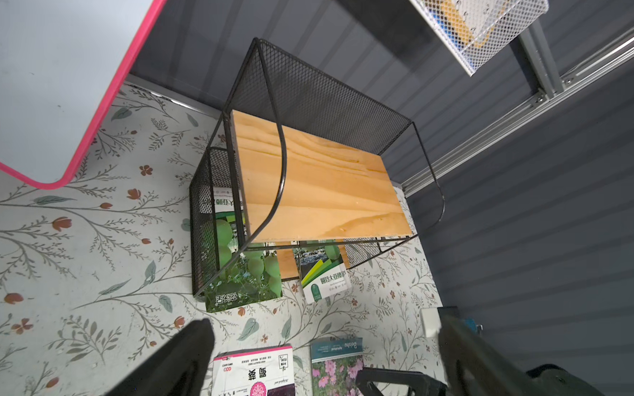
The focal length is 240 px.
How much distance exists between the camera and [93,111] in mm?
222

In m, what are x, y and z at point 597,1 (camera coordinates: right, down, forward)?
(0.523, -0.342, 0.431)

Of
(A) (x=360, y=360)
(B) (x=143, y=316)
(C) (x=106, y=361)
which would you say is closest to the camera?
(C) (x=106, y=361)

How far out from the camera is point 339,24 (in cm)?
41.0

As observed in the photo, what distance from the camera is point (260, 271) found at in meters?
0.369

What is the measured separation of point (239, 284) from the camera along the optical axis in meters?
0.343

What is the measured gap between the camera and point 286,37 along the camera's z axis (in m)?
0.417

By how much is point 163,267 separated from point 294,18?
0.403 meters

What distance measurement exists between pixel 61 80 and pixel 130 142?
16.1cm

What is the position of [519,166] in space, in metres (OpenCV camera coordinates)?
(0.540, -0.078, 0.627)

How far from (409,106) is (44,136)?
613mm

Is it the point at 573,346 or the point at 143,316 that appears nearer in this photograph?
the point at 143,316

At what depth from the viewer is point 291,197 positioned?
27.0 centimetres

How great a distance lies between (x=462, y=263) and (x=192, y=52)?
0.813m

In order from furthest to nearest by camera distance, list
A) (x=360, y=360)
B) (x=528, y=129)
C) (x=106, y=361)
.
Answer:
(x=528, y=129) → (x=360, y=360) → (x=106, y=361)

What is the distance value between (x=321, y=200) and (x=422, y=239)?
0.631 metres

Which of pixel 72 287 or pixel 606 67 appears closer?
pixel 72 287

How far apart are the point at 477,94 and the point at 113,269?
76.3 cm

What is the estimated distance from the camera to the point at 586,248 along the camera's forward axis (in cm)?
50.7

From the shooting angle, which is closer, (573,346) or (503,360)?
(503,360)

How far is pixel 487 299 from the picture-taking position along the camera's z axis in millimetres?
634

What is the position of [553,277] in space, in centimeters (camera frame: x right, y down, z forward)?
(54.1, 16.8, 53.8)

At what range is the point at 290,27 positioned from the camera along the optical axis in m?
0.405
